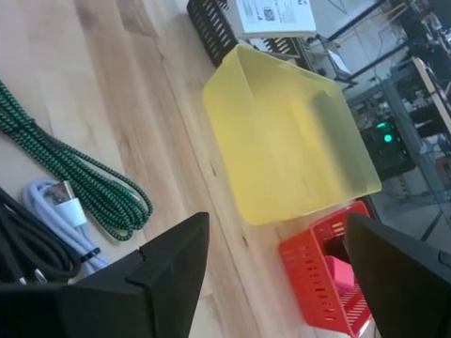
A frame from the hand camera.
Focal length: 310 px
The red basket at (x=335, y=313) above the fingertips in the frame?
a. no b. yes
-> a
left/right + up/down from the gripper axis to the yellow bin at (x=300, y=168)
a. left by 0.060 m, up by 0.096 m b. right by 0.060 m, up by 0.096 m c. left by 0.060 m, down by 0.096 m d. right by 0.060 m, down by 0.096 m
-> d
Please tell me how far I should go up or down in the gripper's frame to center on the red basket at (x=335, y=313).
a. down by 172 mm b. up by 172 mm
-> a
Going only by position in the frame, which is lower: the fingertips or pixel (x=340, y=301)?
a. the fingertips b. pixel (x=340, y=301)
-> b
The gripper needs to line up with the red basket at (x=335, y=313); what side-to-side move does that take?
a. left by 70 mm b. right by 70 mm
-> b
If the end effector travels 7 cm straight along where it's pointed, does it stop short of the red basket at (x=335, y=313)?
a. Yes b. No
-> a
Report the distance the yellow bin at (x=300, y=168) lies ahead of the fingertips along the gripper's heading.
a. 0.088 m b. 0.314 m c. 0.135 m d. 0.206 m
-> b
